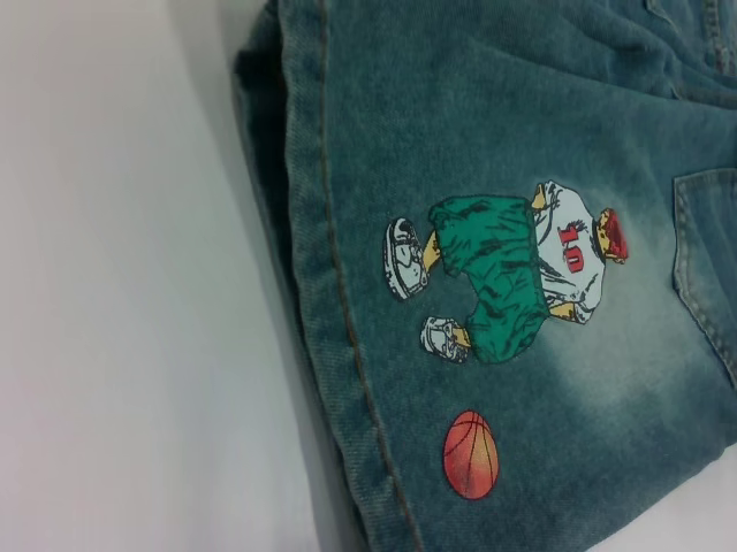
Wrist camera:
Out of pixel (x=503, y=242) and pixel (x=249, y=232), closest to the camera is pixel (x=249, y=232).
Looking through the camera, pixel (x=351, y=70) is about 211 mm away.
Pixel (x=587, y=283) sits 295 mm from the camera.
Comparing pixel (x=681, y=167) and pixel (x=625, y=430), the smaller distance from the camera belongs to pixel (x=625, y=430).
